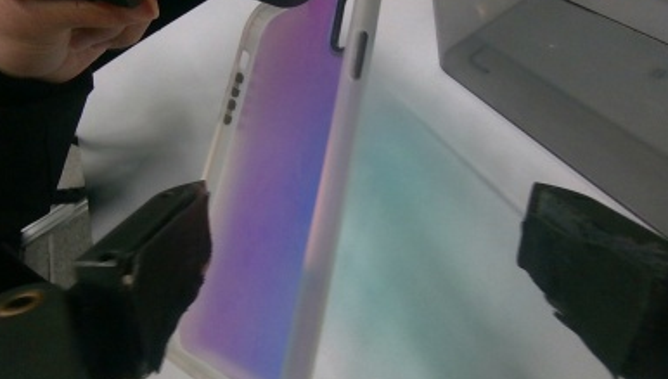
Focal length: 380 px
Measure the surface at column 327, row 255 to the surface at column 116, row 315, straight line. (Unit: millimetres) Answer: approx 51 millimetres
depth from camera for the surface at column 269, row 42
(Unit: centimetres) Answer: 15.5 centimetres or so.
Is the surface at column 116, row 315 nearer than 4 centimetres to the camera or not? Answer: Nope
